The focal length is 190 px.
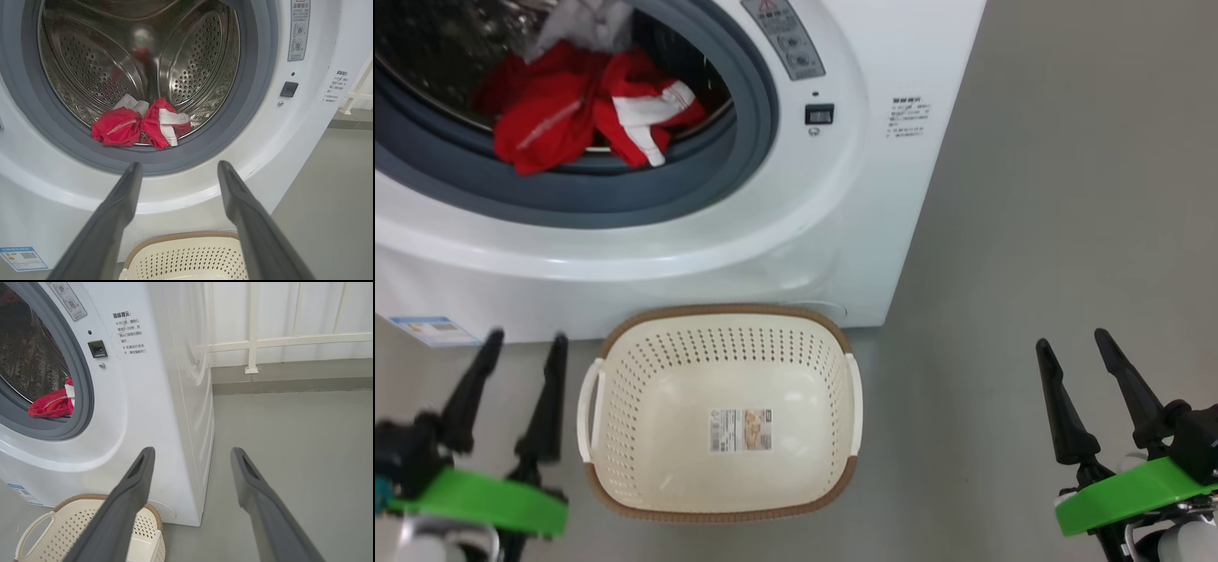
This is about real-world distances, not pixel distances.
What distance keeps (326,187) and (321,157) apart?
0.235 metres

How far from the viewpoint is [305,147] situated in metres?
0.337

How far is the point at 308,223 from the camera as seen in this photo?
0.652m

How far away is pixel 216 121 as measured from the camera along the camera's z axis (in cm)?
34.2

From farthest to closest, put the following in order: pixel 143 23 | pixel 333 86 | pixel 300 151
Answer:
1. pixel 143 23
2. pixel 300 151
3. pixel 333 86

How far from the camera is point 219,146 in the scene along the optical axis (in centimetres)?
31.8

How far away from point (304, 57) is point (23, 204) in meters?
0.480

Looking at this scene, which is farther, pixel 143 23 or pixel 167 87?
pixel 167 87

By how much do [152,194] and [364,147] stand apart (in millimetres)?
1390

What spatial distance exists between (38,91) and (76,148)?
9.2cm

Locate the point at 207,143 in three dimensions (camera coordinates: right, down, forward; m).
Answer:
(0.035, 0.007, 0.323)

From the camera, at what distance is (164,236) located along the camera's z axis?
0.408 m

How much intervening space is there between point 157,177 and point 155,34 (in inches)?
15.10

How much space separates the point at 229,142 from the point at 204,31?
1.192 feet

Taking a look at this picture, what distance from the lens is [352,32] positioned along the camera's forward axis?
23.1 cm

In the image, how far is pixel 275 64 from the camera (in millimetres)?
257

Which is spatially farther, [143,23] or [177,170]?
[143,23]

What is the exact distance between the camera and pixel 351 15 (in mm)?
219

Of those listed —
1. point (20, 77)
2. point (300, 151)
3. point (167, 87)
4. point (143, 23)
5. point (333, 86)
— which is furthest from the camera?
point (167, 87)

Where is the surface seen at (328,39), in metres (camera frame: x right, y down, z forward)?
(0.182, -0.128, 0.238)

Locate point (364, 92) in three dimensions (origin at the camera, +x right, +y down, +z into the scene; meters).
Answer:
(1.329, -0.352, 1.392)

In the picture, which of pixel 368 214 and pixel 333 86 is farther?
pixel 368 214

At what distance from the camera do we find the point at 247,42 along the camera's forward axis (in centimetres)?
25.5
